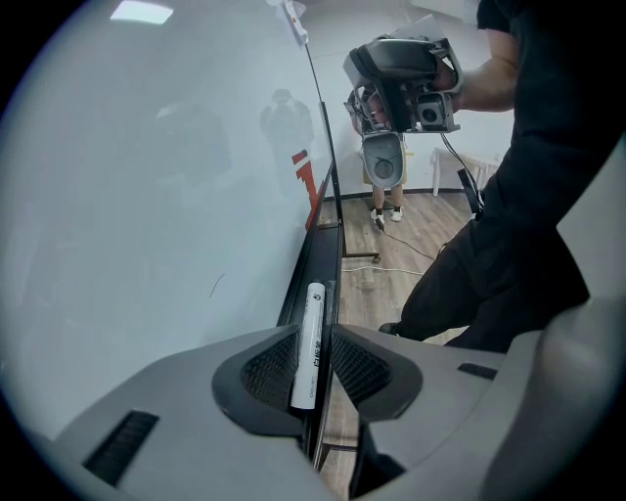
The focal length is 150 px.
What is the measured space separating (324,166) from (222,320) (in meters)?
0.481

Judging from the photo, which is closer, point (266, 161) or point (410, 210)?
point (266, 161)

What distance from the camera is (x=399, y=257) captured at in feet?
3.899

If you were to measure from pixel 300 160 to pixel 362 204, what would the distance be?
1904 mm

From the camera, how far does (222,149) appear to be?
0.079 meters

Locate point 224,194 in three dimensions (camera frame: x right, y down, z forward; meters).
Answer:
(-0.057, -0.038, 0.084)

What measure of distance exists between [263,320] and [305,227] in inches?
5.79

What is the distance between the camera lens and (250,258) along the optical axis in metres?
0.107

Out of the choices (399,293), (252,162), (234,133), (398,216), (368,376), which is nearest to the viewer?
(368,376)

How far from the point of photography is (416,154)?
1.635 metres

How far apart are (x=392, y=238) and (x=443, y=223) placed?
783mm

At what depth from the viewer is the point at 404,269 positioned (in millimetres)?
1095

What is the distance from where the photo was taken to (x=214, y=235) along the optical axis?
0.254ft

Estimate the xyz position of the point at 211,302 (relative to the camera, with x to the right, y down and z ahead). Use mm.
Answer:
(-57, 29, 72)

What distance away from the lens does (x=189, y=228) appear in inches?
2.43

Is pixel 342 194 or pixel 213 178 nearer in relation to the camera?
pixel 213 178

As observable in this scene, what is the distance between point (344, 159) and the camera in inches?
74.11

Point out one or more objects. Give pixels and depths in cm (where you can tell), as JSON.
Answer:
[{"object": "black tray", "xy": [320, 256], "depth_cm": 20.3}, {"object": "whiteboard", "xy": [146, 196]}]
